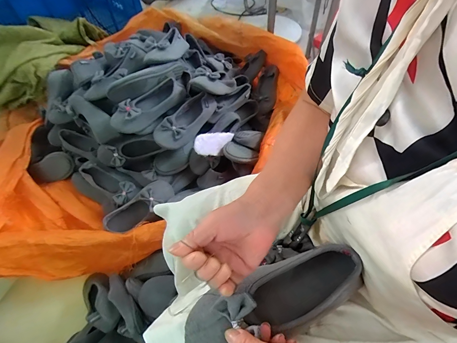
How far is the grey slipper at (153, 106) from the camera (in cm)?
78.4
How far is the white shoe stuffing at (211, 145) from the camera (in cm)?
81.1
